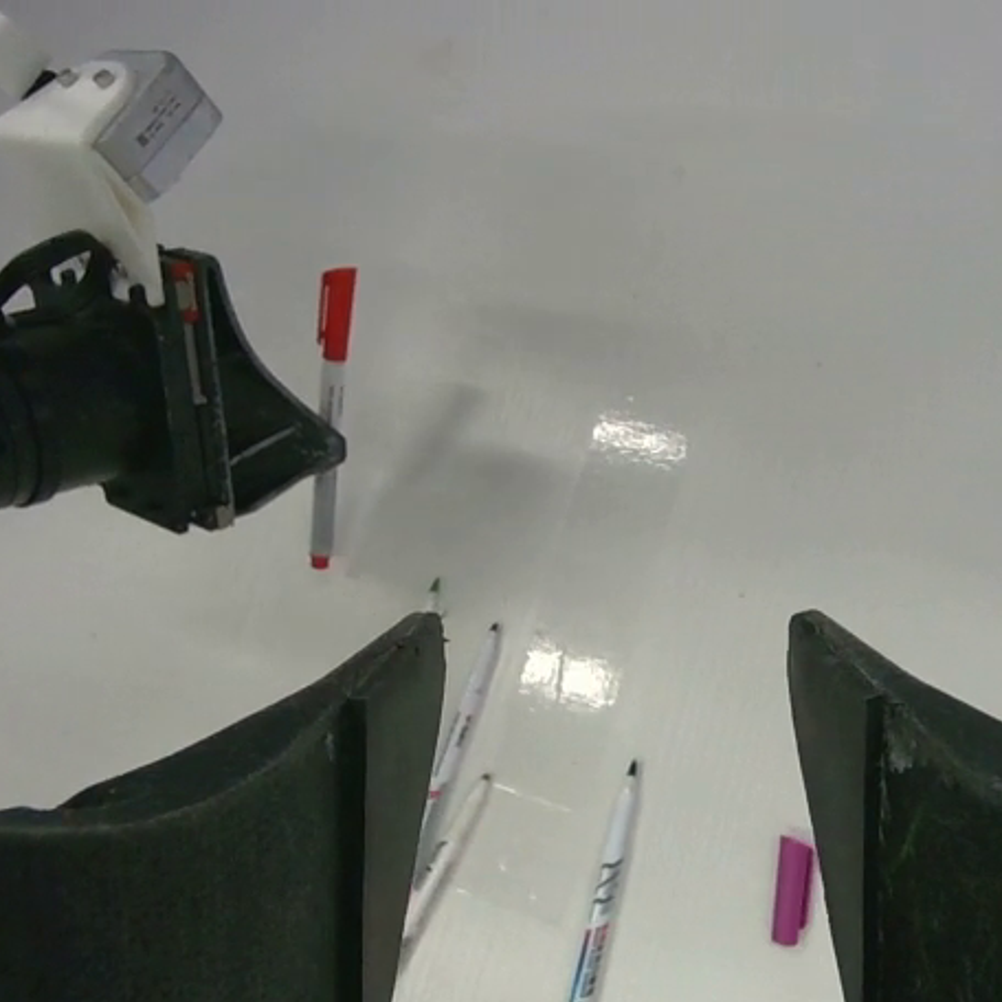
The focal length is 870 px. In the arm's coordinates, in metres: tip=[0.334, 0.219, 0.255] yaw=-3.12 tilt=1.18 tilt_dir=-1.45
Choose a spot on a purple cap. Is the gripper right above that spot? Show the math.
Purple cap: pixel (794, 855)
Spot straight below the gripper: (751, 720)
Error right in the image ≈ 0.015 m
Error up in the image ≈ -0.054 m
Image right, in the arm's axes = (cos(yaw), sin(yaw)) = (cos(-3.12), sin(-3.12)) = (-1.000, -0.022)
Image up, in the arm's axes = (-sin(yaw), cos(yaw)) = (0.022, -1.000)
Move = error right × image right + error up × image up = 0.015 × (-1.000, -0.022) + (-0.054) × (0.022, -1.000) = (-0.016, 0.054) m
Target = tip + move = (0.334, 0.219) + (-0.016, 0.054) = (0.318, 0.273) m
Length of the move = √((-0.016)² + 0.054²) = 0.056 m
Lined up (within 0.02 m)? 0.056 ≥ 0.02, so no
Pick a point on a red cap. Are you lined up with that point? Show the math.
Red cap: pixel (335, 297)
Spot straight below the gripper: (751, 720)
Error right in the image ≈ -0.165 m
Error up in the image ≈ 0.180 m
Image right, in the arm's axes = (cos(yaw), sin(yaw)) = (cos(-3.12), sin(-3.12)) = (-1.000, -0.022)
Image up, in the arm's axes = (-sin(yaw), cos(yaw)) = (0.022, -1.000)
Move = error right × image right + error up × image up = -0.165 × (-1.000, -0.022) + 0.180 × (0.022, -1.000) = (0.169, -0.176) m
Target = tip + move = (0.334, 0.219) + (0.169, -0.176) = (0.503, 0.043) m
Length of the move = √(0.169² + (-0.176)²) = 0.244 m
Lined up (within 0.02 m)? 0.244 ≥ 0.02, so no
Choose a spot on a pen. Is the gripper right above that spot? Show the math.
Pen: pixel (585, 998)
Spot straight below the gripper: (751, 720)
Error right in the image ≈ -0.073 m
Error up in the image ≈ -0.112 m
Image right, in the arm's axes = (cos(yaw), sin(yaw)) = (cos(-3.12), sin(-3.12)) = (-1.000, -0.022)
Image up, in the arm's axes = (-sin(yaw), cos(yaw)) = (0.022, -1.000)
Move = error right × image right + error up × image up = -0.073 × (-1.000, -0.022) + (-0.112) × (0.022, -1.000) = (0.071, 0.114) m
Target = tip + move = (0.334, 0.219) + (0.071, 0.114) = (0.405, 0.333) m
Length of the move = √(0.071² + 0.114²) = 0.134 m
Lined up (within 0.02 m)? 0.134 ≥ 0.02, so no
